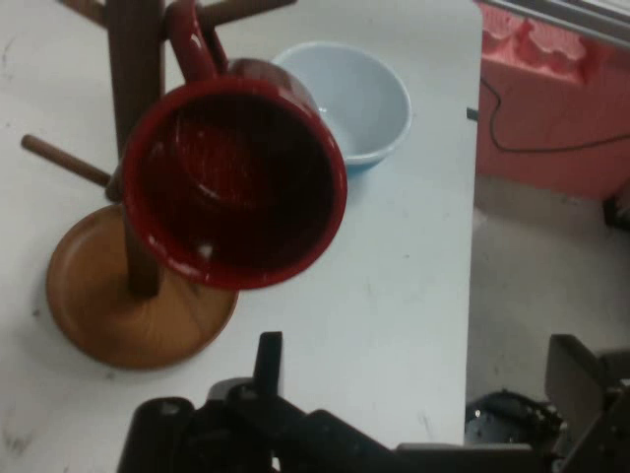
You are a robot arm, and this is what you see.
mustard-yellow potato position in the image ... not visible
